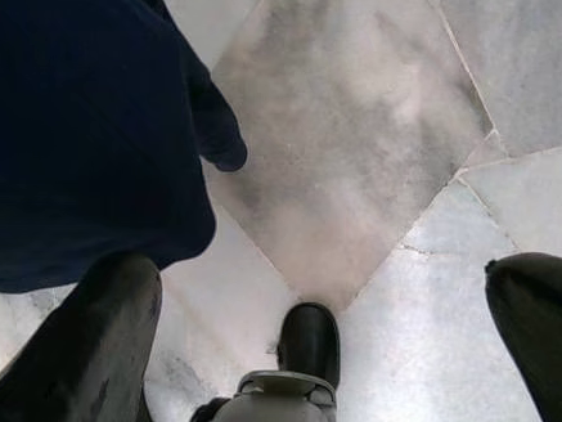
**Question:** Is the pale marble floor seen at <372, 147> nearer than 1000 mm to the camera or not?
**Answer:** yes

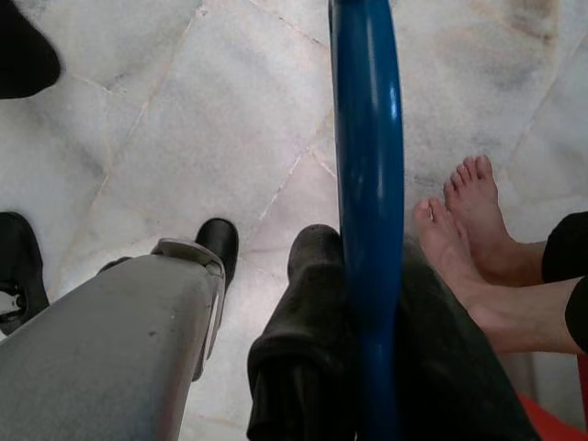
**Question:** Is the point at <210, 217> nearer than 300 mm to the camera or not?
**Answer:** no

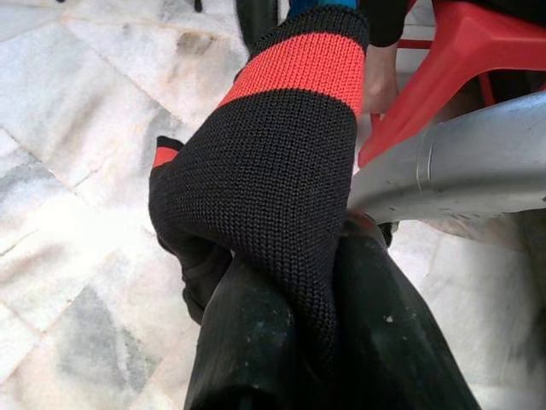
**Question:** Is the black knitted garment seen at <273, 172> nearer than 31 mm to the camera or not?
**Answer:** no

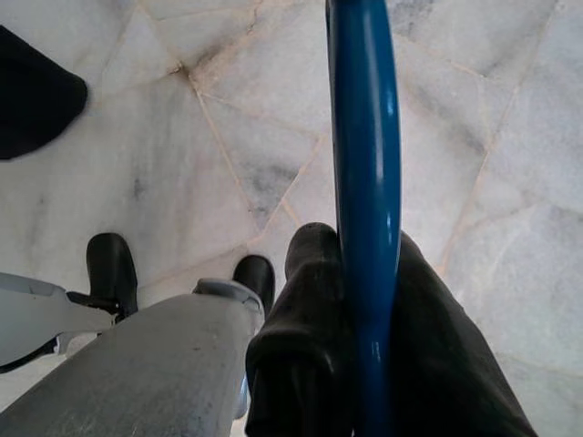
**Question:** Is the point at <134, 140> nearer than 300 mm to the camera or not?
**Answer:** no

